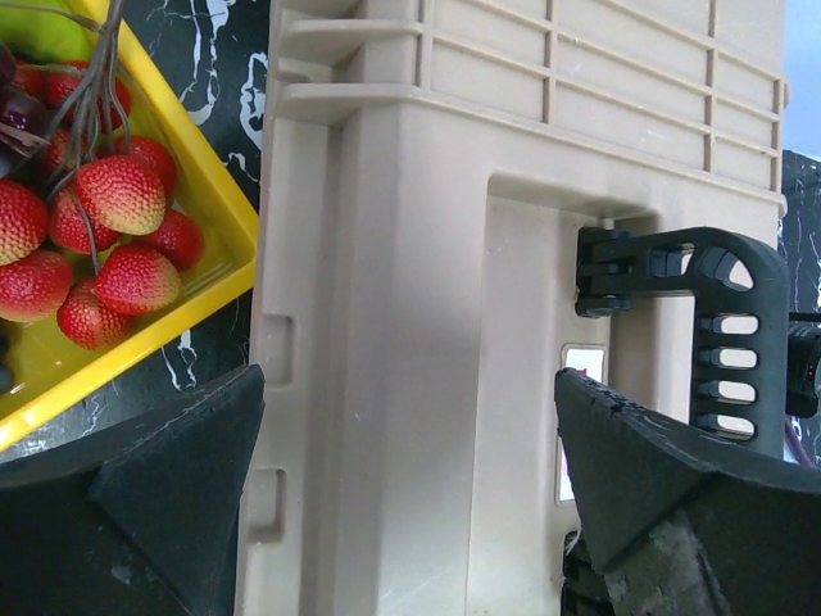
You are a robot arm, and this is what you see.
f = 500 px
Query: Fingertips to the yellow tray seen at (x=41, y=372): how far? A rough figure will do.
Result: 24 centimetres
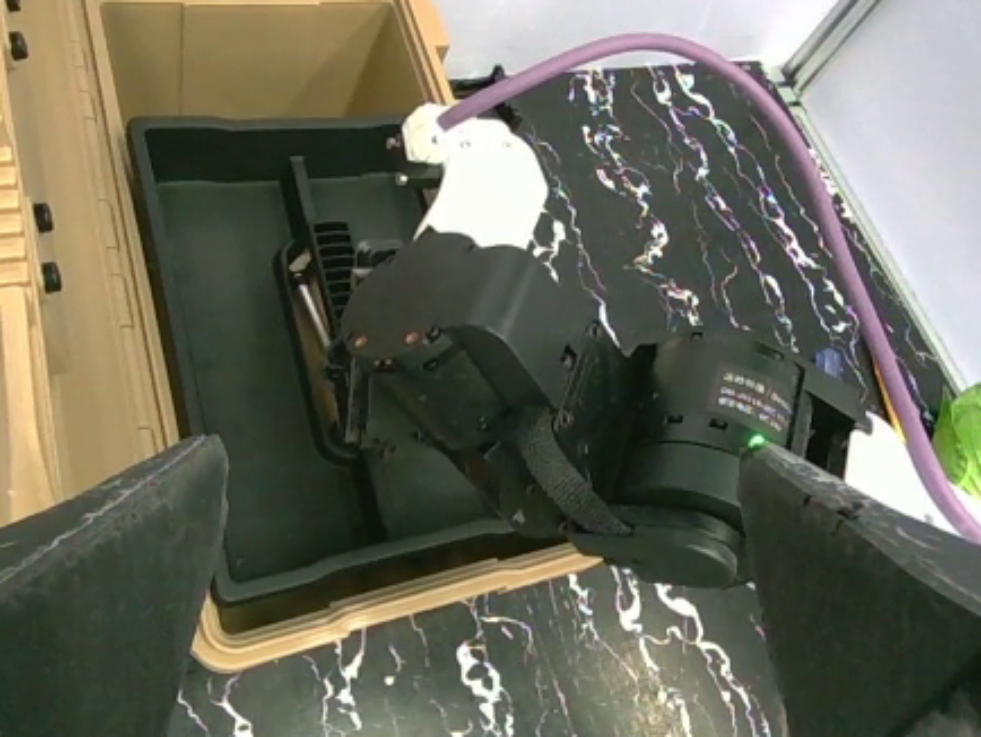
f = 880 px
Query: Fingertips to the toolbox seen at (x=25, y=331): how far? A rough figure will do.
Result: 12 centimetres
